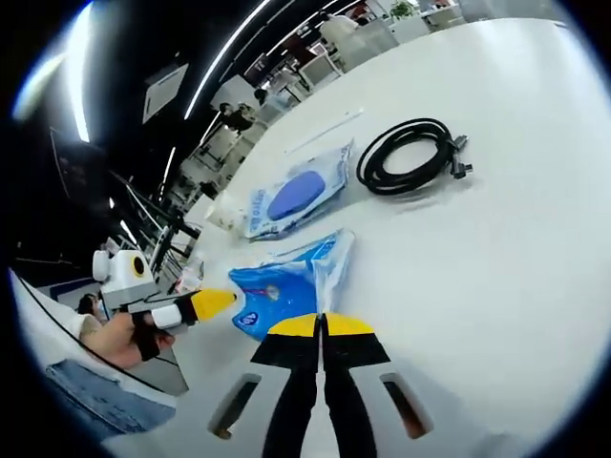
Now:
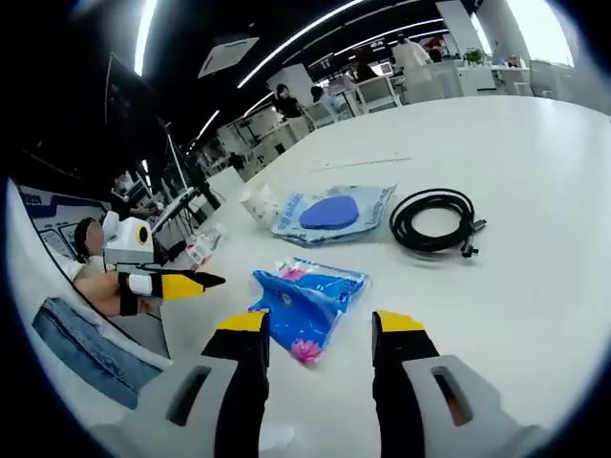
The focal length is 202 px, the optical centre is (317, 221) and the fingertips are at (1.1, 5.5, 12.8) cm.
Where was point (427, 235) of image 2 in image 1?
[405, 172]
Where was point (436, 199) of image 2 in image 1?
[403, 135]
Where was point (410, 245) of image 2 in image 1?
[388, 191]
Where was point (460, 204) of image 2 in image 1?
[431, 130]
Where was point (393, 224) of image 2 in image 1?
[363, 177]
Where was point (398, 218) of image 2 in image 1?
[367, 169]
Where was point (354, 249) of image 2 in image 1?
[330, 220]
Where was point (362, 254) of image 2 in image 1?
[339, 221]
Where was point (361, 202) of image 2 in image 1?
[323, 171]
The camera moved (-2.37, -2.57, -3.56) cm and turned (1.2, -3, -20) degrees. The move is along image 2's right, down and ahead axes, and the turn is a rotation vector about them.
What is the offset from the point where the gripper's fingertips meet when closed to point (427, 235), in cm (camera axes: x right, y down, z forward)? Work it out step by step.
In image 1: (405, 172)
Lens distortion: too large to triangulate
Depth by eye ≈ 21.3 cm
Right of the camera ≈ 13.1 cm
Down from the camera ≈ 1.5 cm
From the fingertips = (right, down, depth) - fingertips = (13.1, 1.5, 21.3) - (1.1, 5.5, 12.8) = (12.0, -4.0, 8.5) cm
Between the fingers? no
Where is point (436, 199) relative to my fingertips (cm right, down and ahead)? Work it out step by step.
In image 1: (403, 135)
Lens distortion: too large to triangulate
Depth by eye ≈ 23.9 cm
Right of the camera ≈ 16.2 cm
Down from the camera ≈ -3.0 cm
From the fingertips = (right, down, depth) - fingertips = (16.2, -3.0, 23.9) - (1.1, 5.5, 12.8) = (15.1, -8.5, 11.1) cm
Between the fingers? no
